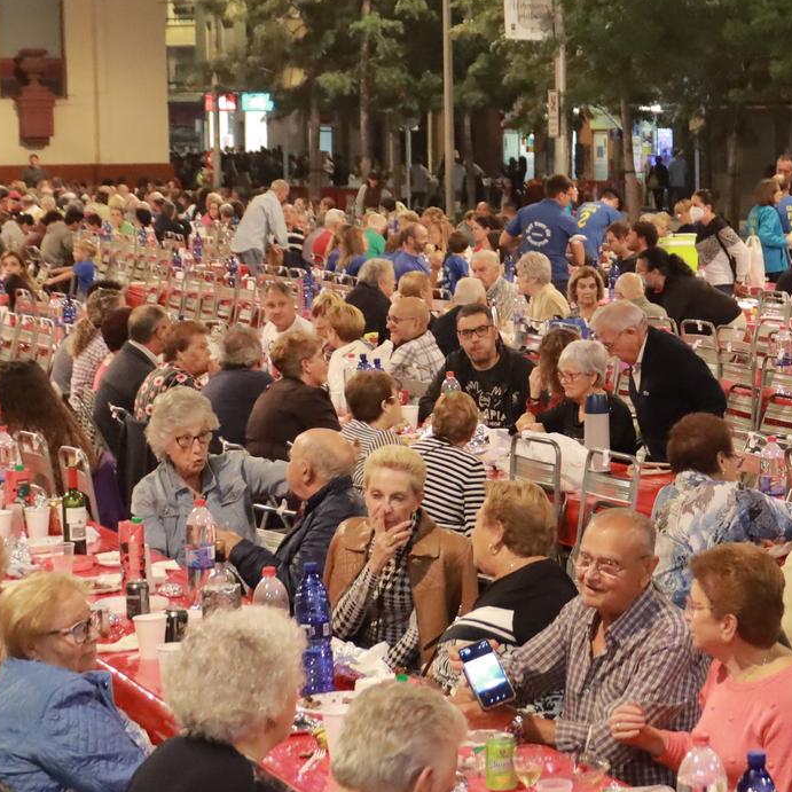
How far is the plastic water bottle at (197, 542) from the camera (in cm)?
833.6
